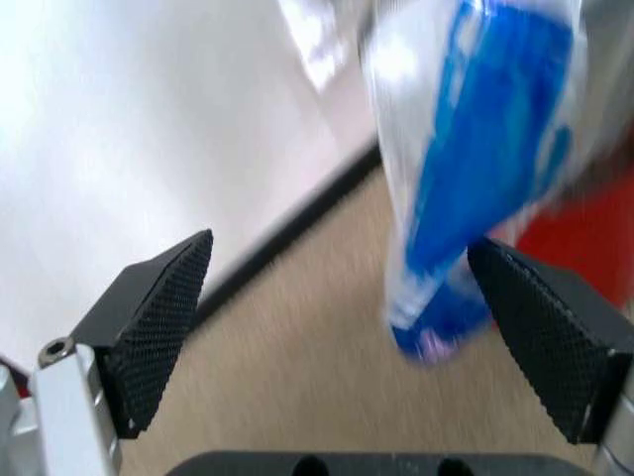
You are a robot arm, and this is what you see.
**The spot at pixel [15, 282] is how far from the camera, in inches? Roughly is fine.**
20 inches

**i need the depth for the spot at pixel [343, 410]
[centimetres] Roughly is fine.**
39 centimetres

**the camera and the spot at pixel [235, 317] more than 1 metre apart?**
Nope

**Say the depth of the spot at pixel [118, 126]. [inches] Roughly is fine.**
19 inches

